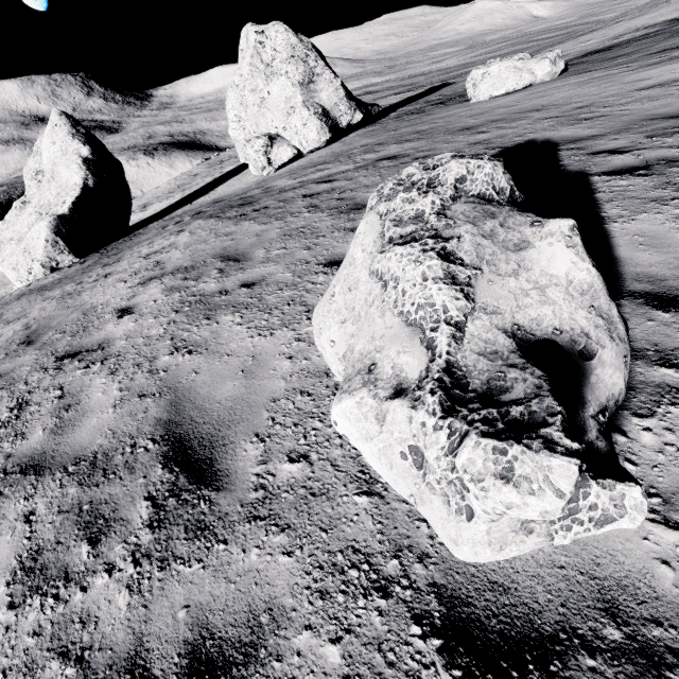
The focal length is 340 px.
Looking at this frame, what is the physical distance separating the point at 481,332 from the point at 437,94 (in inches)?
1014

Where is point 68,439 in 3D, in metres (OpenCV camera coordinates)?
(-2.62, 0.97, 3.28)

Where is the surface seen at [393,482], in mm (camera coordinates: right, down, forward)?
(318, 846, 2014)

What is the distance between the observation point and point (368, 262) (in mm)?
2633

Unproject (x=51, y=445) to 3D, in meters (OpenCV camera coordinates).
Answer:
(-2.80, 1.03, 3.30)

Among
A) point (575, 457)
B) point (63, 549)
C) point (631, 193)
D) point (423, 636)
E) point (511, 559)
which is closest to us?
point (575, 457)

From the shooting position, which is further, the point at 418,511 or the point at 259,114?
the point at 259,114

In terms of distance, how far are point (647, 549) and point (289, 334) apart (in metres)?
3.07

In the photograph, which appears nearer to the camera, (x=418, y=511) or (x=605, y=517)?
(x=605, y=517)

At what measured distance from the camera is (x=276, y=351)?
11.5 ft

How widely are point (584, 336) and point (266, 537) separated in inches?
86.6

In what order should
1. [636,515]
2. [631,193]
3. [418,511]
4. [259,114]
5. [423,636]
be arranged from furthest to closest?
[259,114]
[631,193]
[418,511]
[423,636]
[636,515]

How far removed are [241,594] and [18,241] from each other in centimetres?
2003

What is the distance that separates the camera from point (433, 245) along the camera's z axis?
218 cm

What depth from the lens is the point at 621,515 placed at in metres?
1.45

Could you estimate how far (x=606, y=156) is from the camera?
17.4ft

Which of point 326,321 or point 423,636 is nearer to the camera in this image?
point 423,636

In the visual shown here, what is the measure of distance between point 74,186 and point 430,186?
18.7 m

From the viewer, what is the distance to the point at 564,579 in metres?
1.59

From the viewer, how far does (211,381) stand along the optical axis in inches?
134

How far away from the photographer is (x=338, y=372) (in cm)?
280

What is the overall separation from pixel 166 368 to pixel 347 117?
17564mm

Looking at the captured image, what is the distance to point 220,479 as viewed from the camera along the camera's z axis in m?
2.50
